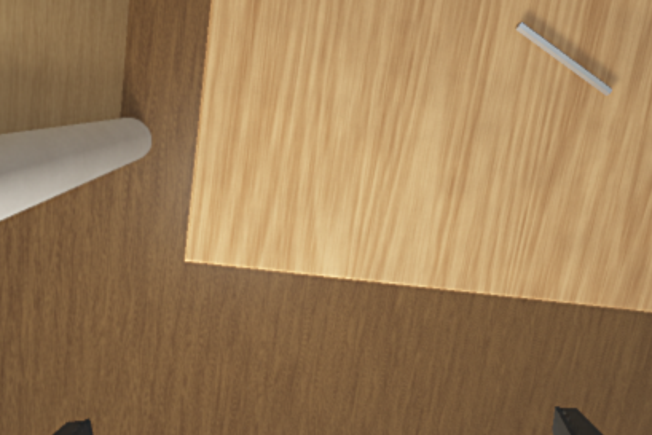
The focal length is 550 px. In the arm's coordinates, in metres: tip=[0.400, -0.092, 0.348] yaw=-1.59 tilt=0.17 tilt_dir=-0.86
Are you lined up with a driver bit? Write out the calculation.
Driver bit: pixel (563, 58)
Where the gripper would land: (292, 204)
Error right in the image ≈ 0.190 m
Error up in the image ≈ 0.096 m
Image right, in the arm's axes = (cos(yaw), sin(yaw)) = (cos(-1.59), sin(-1.59)) = (-0.019, -1.000)
Image up, in the arm's axes = (-sin(yaw), cos(yaw)) = (1.000, -0.019)
Move = error right · image right + error up · image up = 0.190 · (-0.019, -1.000) + 0.096 · (1.000, -0.019) = (0.092, -0.192) m
Goal = tip + move = (0.400, -0.092) + (0.092, -0.192) = (0.492, -0.284) m
Length of the move = √(0.092² + (-0.192)²) = 0.213 m
Lined up (within 0.02 m)? 0.213 ≥ 0.02, so no
